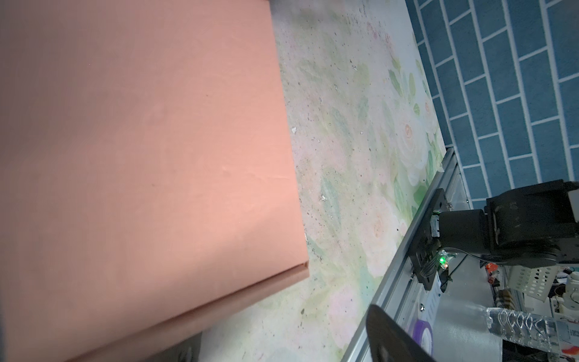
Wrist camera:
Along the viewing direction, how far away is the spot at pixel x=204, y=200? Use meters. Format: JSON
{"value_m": 0.085}
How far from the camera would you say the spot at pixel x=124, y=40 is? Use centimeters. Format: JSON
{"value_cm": 7.6}
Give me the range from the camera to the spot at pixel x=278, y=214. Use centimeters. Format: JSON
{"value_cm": 10.5}
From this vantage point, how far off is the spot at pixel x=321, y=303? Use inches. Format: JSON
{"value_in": 6.9}
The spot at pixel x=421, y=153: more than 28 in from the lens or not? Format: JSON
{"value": false}
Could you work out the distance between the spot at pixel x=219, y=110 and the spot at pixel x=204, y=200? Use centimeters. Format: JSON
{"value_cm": 4.0}
